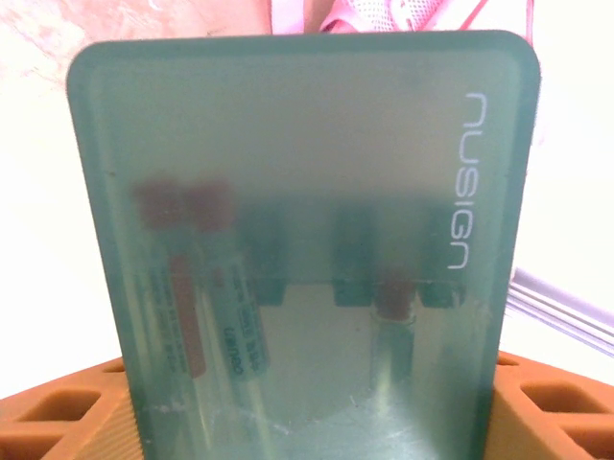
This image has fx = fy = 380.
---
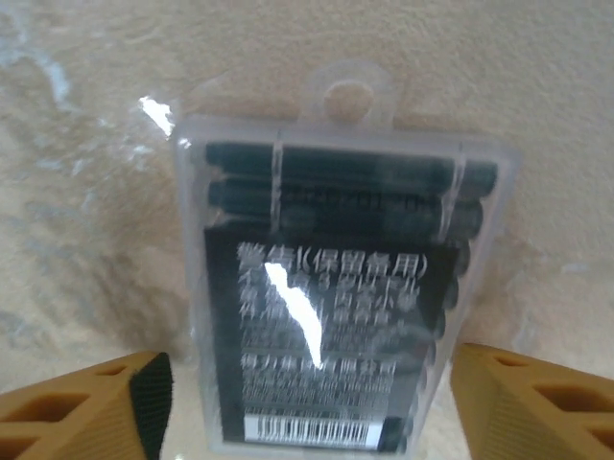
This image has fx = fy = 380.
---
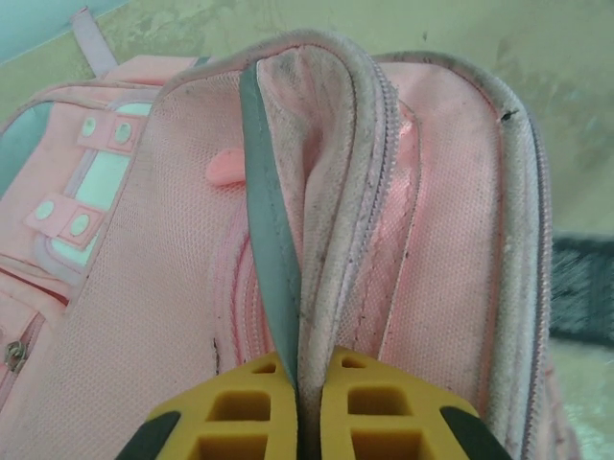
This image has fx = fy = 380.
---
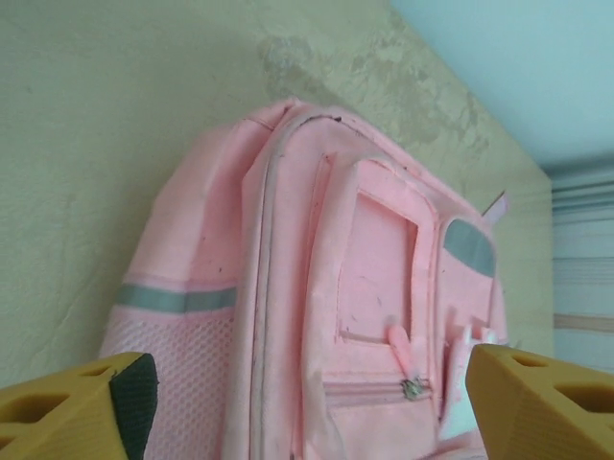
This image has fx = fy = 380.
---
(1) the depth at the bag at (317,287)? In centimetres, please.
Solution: 17.5 centimetres
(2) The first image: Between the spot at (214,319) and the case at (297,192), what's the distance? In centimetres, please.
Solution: 2.7 centimetres
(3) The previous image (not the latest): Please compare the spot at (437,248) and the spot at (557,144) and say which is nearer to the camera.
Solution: the spot at (437,248)
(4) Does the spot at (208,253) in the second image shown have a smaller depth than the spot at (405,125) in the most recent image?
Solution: yes
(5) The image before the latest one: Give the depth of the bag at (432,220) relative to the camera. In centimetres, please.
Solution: 10.7 centimetres
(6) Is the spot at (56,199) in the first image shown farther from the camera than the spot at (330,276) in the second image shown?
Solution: yes
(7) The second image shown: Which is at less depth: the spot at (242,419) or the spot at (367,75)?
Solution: the spot at (367,75)
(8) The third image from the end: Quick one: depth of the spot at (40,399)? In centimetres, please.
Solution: 7.0 centimetres
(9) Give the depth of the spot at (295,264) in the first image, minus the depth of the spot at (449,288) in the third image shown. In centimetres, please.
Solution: -3.5 centimetres
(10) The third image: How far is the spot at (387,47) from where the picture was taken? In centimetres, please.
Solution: 40.9 centimetres
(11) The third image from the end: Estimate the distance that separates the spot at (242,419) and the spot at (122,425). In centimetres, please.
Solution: 3.1 centimetres
